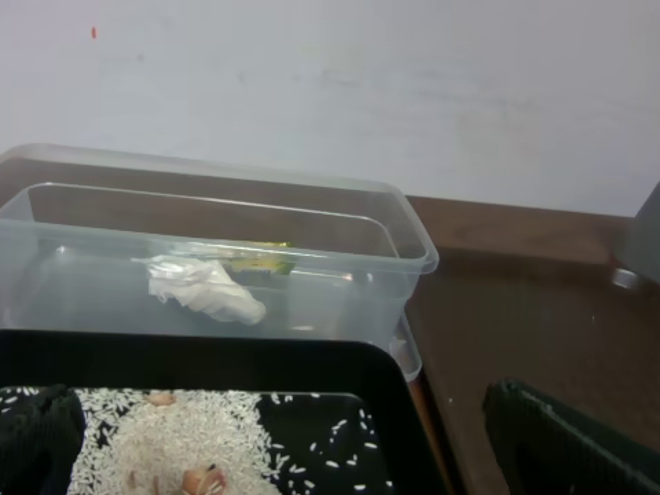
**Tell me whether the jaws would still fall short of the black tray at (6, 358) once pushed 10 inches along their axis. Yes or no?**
no

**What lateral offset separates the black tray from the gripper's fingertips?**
Close to 7 inches to the left.

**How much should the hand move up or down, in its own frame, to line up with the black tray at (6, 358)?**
Move 4 inches down.

